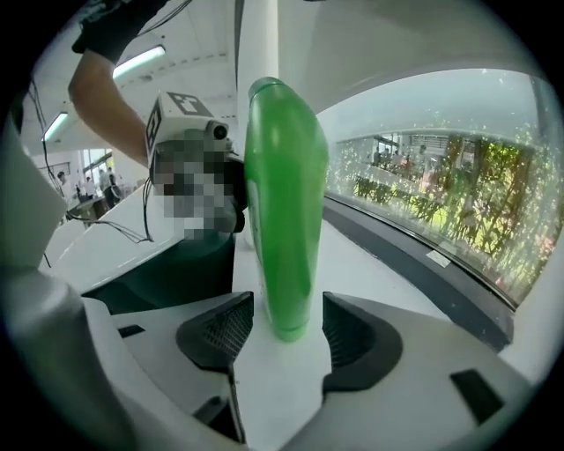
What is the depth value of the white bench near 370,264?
0.222 metres
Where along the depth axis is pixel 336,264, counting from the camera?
0.233 metres
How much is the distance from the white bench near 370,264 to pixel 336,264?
0.068 metres
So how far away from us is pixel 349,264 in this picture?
0.229 metres
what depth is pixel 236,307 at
0.084 metres
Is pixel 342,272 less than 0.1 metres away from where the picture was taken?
No
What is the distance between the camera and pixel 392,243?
0.206 metres
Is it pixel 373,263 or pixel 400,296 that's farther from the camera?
Pixel 373,263
